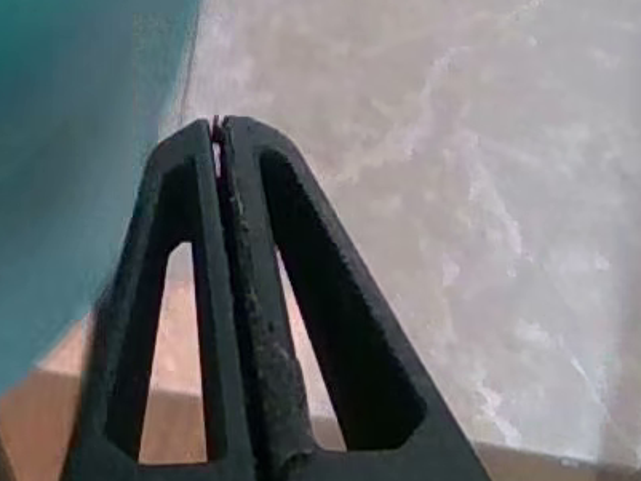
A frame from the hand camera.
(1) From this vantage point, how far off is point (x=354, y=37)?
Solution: Estimated at 106.0 cm.
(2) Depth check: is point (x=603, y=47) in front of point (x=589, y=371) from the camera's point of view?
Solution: no
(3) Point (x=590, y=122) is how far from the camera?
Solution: Approximately 105.3 cm.
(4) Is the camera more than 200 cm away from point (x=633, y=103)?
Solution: no
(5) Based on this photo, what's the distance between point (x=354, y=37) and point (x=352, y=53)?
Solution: 2.4 cm
